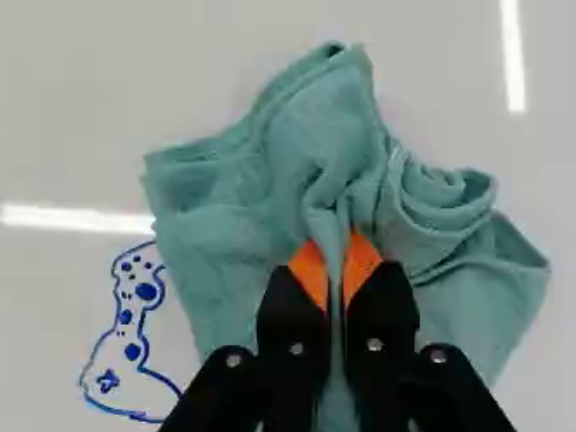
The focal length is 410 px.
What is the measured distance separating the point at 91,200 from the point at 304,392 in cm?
17.4

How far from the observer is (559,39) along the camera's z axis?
0.820 feet

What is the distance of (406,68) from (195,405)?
21.9 cm

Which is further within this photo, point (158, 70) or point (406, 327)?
point (158, 70)

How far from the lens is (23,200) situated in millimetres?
240

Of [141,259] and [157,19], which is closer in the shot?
[141,259]

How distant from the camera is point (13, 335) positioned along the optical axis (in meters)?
0.223

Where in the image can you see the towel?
(281, 174)

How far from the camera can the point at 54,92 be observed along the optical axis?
25.6cm

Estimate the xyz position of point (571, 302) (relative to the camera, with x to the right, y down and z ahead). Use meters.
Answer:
(0.152, 0.047, 0.210)

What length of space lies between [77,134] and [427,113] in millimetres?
206

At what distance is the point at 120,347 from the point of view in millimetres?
218

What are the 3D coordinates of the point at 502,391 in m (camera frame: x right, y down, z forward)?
(0.107, 0.087, 0.202)

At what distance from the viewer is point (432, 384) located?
4.58 inches

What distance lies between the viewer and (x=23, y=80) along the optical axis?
25.9cm

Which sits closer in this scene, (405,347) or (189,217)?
(405,347)

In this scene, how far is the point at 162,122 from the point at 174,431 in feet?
0.591

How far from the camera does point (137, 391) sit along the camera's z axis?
0.213m
